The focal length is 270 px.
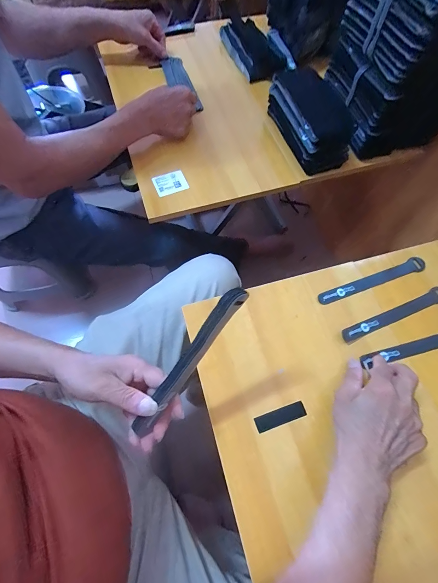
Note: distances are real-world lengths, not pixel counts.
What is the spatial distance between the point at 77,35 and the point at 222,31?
1.161 ft

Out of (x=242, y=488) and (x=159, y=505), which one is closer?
(x=242, y=488)

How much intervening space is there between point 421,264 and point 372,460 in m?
0.336

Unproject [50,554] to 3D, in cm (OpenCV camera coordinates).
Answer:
(-14.6, 22.8, 23.7)

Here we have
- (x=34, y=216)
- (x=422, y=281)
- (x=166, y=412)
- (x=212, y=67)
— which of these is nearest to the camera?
(x=166, y=412)

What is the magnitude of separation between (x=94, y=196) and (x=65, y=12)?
0.600 metres

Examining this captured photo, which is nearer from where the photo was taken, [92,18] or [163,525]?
[163,525]

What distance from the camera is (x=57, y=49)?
663mm

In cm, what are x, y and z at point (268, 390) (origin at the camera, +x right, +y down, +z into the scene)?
(6.8, 13.8, 38.0)

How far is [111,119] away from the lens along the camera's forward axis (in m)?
0.488

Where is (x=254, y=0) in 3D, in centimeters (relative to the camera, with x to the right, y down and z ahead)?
(13.1, -106.9, 100.5)

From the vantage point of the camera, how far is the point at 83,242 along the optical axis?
61.8 cm

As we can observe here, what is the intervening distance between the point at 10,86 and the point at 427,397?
0.822 m

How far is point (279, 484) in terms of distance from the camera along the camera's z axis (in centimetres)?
33.4

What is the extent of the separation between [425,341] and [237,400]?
297mm

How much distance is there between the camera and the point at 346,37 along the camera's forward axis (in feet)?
1.703

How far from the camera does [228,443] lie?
348 mm

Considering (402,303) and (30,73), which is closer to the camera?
(402,303)

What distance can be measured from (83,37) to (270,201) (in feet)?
2.121

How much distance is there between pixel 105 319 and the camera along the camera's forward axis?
450 millimetres

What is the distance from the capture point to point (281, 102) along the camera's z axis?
1.831ft

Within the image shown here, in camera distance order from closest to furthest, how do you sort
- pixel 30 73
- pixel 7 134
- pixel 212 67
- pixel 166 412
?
pixel 166 412
pixel 7 134
pixel 212 67
pixel 30 73

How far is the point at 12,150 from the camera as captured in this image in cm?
41.6
